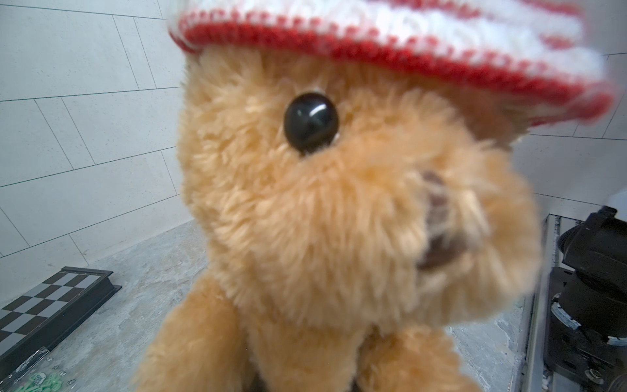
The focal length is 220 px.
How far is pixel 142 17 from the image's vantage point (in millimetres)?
494

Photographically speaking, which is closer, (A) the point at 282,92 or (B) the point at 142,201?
(A) the point at 282,92

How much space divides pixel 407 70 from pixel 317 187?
0.03 m

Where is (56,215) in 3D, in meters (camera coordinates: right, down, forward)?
(-0.537, 0.011, 0.476)

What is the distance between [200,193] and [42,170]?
2.076ft

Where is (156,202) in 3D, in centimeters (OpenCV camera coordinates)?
(-40.3, -1.7, 60.5)

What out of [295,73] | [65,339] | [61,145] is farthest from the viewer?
[61,145]

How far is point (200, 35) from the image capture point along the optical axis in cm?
6.2

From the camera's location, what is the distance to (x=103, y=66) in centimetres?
47.4

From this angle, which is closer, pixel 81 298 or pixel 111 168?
pixel 81 298

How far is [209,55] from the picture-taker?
0.209 ft

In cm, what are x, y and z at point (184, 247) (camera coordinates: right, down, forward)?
(-29.1, 8.8, 53.7)

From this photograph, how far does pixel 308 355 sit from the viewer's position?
0.197ft

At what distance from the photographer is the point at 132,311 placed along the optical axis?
38.7 centimetres

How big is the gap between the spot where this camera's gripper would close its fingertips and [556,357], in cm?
36.7

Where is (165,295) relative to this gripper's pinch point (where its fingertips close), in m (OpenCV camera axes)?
(-0.257, 0.101, 0.318)

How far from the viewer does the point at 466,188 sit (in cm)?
4.5

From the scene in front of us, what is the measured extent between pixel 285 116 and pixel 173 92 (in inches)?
26.13

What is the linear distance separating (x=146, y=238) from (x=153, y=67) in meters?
0.41

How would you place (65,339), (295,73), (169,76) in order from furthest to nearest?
(169,76) → (65,339) → (295,73)

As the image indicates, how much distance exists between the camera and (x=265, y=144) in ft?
0.20

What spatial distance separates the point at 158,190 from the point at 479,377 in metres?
0.73

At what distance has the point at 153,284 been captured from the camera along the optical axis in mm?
439

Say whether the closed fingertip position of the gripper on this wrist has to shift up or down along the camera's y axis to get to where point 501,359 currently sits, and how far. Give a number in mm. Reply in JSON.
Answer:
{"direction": "down", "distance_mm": 127}

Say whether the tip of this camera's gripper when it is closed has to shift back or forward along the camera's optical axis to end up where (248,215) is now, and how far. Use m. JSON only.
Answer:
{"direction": "back", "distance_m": 0.034}

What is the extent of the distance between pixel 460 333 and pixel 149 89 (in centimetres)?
77.6

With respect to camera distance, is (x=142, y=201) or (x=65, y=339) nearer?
(x=65, y=339)
